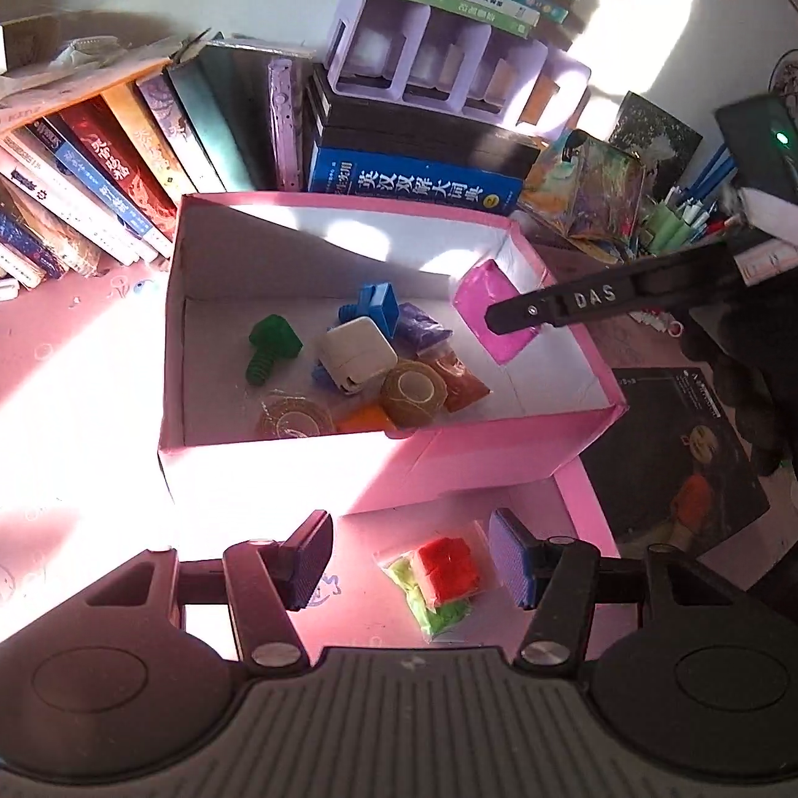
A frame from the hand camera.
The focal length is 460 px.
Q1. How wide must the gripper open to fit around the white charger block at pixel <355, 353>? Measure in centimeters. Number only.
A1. 5

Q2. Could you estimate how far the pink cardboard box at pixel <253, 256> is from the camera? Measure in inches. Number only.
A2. 13

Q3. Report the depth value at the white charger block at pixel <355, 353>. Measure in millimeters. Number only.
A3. 322

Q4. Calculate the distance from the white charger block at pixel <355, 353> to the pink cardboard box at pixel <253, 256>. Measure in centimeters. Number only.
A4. 12

